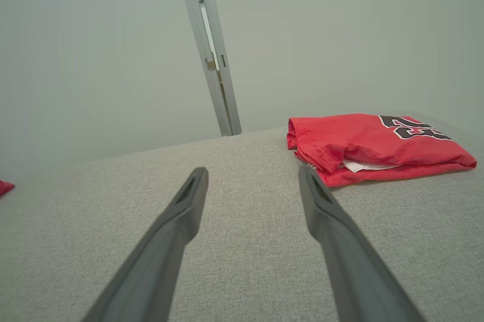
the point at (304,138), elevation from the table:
1.8 cm.
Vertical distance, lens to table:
20.7 cm.
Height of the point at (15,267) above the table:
0.0 cm.
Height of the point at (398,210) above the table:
0.0 cm.
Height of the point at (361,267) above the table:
14.3 cm.
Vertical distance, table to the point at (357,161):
2.0 cm.
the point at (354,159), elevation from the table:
2.5 cm.
